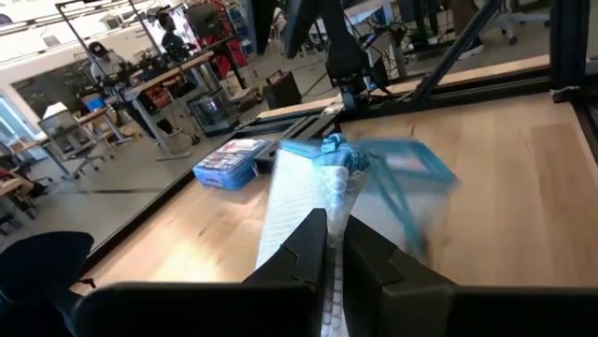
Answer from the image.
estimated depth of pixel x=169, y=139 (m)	3.75
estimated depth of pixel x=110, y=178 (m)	3.98
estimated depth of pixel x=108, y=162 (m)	4.63
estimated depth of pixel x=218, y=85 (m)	3.92
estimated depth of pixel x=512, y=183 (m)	0.35
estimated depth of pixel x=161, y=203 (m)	0.68
